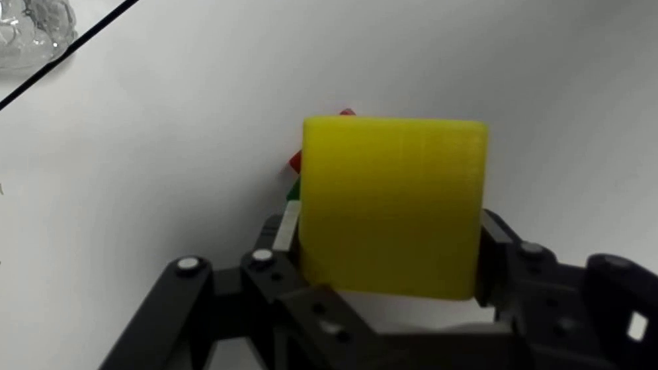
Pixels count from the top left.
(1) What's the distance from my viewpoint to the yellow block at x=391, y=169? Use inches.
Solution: The depth is 5in.
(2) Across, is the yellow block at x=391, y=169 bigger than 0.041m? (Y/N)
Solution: Y
